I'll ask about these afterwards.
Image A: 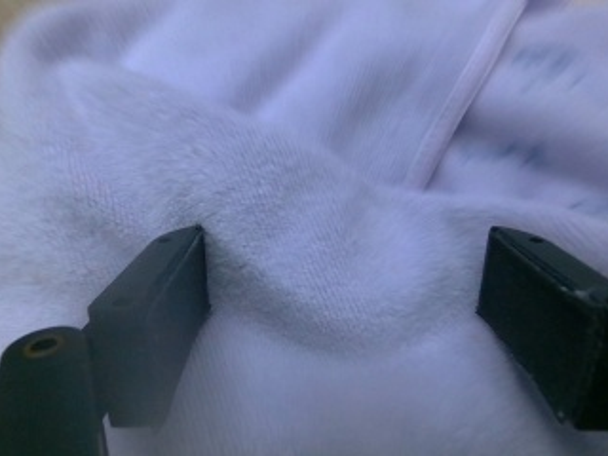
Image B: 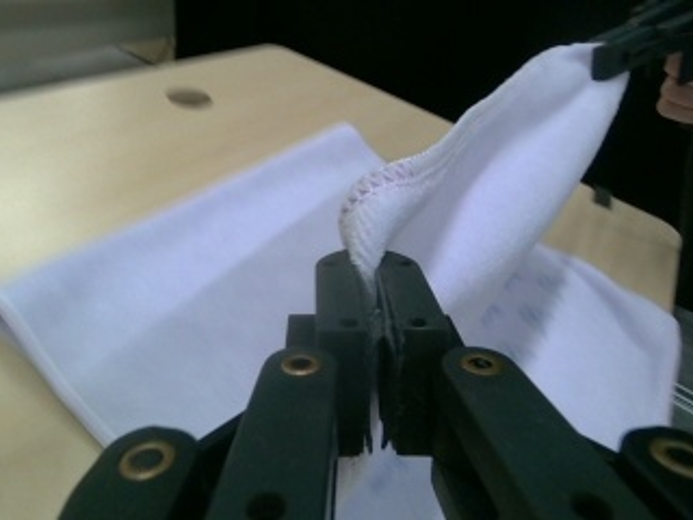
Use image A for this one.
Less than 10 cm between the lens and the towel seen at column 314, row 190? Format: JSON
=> {"estimate": false}
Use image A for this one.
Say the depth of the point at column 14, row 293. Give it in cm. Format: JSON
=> {"estimate_cm": 13.2}
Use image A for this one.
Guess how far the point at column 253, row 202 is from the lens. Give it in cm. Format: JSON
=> {"estimate_cm": 12.9}
